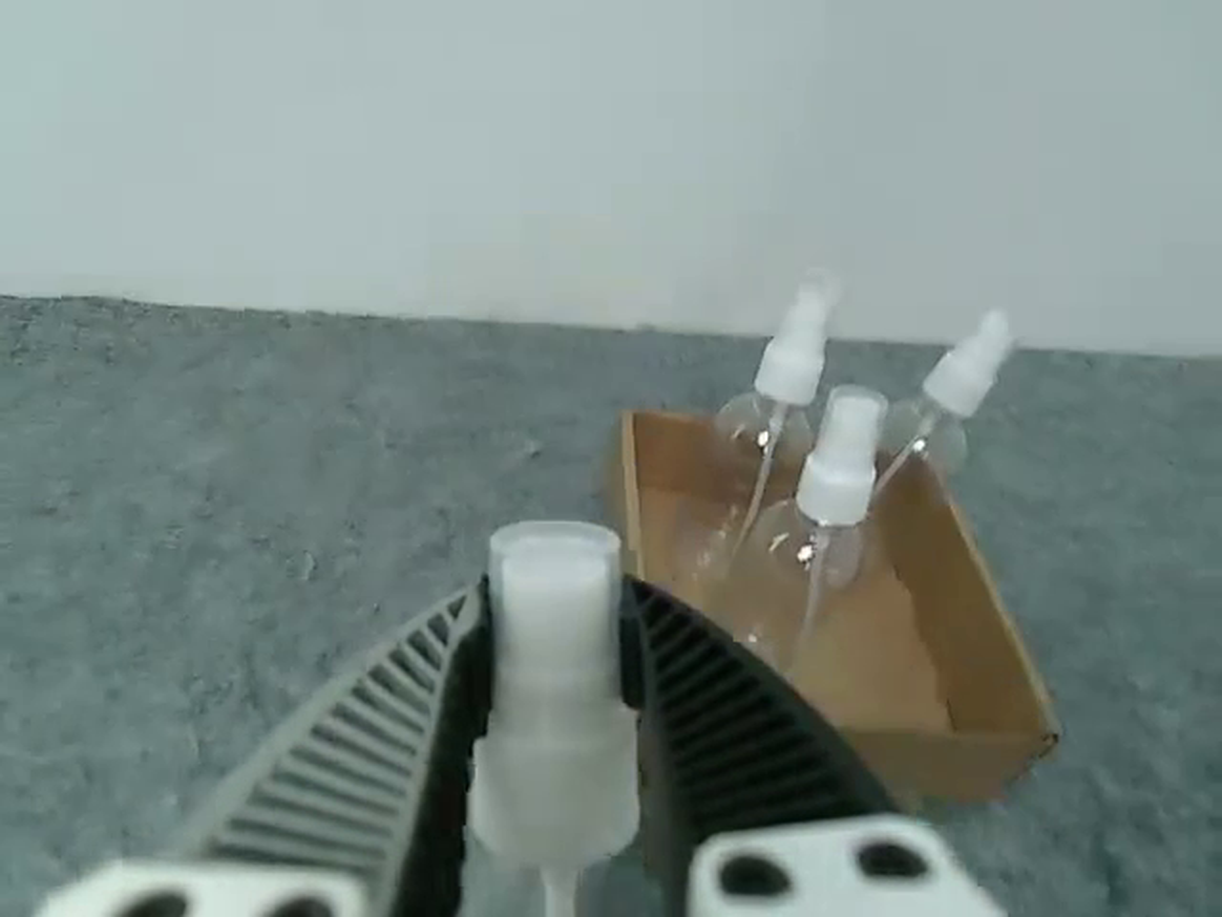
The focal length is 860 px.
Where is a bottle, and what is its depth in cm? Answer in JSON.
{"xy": [799, 554], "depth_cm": 29.7}
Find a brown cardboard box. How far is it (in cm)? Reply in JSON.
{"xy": [927, 679], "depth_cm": 38.3}
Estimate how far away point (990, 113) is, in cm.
49.5
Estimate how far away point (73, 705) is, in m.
0.30
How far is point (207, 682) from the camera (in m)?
0.32
